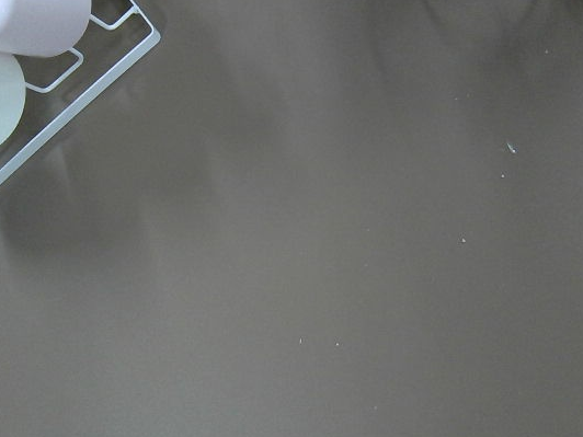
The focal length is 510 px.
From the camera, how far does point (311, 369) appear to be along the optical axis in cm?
37.1

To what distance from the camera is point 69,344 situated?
0.393 m

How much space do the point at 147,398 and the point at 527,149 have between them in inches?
13.06

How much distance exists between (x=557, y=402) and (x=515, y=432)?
35 millimetres

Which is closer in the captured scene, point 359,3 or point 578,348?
point 578,348

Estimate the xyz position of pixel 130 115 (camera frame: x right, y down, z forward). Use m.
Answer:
(-0.125, -0.081, 0.395)

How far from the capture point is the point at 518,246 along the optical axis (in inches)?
14.11

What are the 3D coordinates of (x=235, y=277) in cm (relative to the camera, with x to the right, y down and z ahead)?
(-4.2, 4.4, 38.0)

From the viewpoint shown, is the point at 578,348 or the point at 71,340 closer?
the point at 578,348

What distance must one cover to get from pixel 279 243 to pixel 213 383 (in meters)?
0.117

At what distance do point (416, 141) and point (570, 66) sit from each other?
4.54 inches

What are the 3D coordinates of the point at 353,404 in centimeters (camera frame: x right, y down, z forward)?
(4.4, 13.4, 36.6)

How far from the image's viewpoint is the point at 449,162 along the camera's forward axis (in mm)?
366

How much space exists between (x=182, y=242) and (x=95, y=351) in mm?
110

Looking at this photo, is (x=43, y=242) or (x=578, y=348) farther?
(x=43, y=242)

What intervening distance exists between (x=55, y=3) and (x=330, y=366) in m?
0.291

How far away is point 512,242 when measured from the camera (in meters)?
0.359

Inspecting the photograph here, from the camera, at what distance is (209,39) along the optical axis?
0.391 m

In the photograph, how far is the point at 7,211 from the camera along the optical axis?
1.326 feet

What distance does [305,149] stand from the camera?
379 mm

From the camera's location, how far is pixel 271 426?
372 millimetres
